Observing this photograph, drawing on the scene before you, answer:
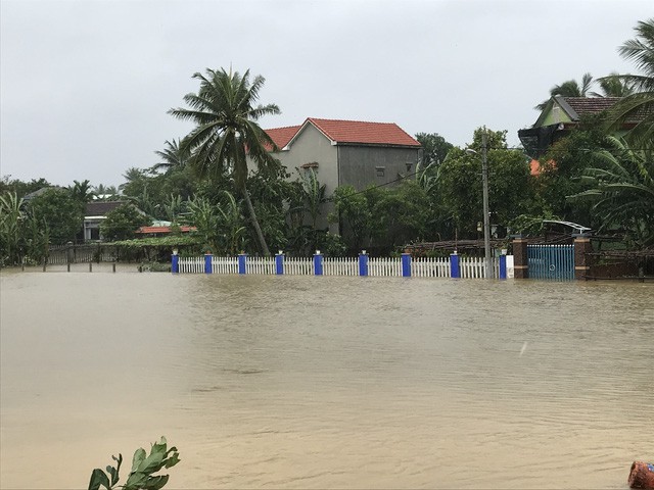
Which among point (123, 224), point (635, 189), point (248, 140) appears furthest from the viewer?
point (123, 224)

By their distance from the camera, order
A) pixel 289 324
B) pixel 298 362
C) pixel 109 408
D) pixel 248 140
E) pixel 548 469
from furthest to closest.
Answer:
pixel 248 140, pixel 289 324, pixel 298 362, pixel 109 408, pixel 548 469

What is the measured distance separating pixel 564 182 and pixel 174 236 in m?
25.3

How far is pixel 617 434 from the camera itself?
7.01m

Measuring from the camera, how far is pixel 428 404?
8.46 meters

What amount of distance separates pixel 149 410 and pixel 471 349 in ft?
19.0

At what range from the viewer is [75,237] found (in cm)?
6047

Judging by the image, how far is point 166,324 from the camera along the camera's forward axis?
58.4ft

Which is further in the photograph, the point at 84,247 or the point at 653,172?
the point at 84,247

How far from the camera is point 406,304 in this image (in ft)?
65.7

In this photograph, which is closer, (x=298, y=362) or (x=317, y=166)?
(x=298, y=362)

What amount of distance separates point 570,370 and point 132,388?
597 cm

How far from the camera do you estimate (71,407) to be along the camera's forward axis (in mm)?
9133

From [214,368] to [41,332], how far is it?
7.13 m

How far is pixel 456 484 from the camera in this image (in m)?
5.94

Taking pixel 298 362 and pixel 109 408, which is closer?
pixel 109 408

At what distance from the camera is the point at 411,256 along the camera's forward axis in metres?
31.6

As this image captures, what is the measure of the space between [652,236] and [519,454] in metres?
21.9

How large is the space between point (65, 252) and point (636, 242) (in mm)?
39792

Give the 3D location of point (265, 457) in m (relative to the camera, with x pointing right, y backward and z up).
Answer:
(-0.56, -6.81, -1.93)

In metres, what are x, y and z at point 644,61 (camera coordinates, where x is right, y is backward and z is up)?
(9.62, -22.78, 5.56)

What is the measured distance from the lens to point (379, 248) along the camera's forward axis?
4156cm

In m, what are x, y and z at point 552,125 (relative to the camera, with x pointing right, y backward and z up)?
(10.49, -35.00, 5.59)
